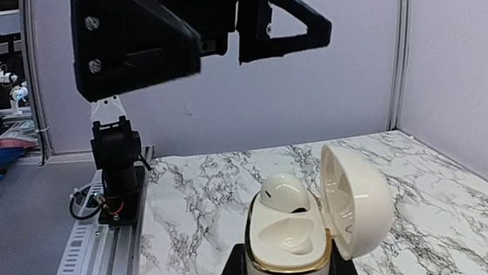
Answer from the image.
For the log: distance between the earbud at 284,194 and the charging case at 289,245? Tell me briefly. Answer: About 2.1 centimetres apart.
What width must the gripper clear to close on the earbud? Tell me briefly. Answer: Around 1.5 centimetres, I'd say.
